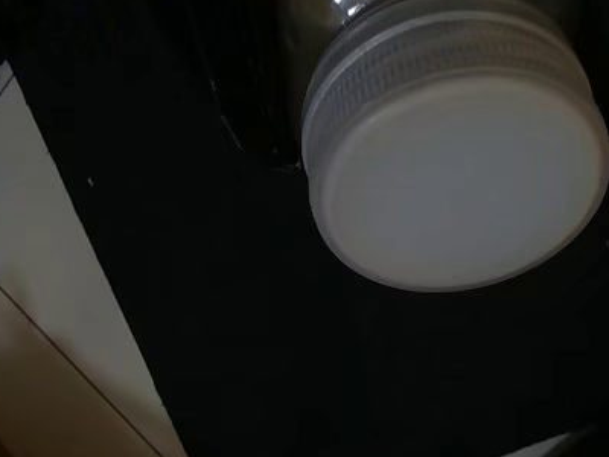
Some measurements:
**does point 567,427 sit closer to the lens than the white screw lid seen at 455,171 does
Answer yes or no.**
No.

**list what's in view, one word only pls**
jar

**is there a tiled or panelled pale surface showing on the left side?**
yes, at the left edge

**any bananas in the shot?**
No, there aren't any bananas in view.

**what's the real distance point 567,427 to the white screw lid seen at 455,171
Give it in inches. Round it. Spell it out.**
Twenty-seven inches.

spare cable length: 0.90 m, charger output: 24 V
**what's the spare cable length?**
The spare cable is 0.90 m long.

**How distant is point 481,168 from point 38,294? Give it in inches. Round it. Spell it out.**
Thirty-four inches.

